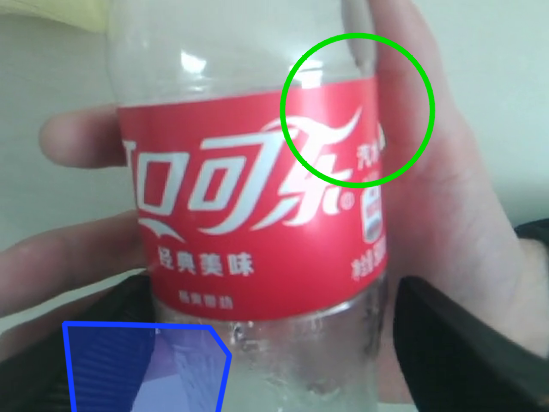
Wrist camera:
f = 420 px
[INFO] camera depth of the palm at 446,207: 113 mm.
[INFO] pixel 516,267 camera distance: 117 mm.
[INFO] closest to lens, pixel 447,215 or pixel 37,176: Pixel 447,215.
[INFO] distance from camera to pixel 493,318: 115 mm.
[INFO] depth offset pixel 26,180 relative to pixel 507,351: 128 mm.
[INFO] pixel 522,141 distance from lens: 216 mm.
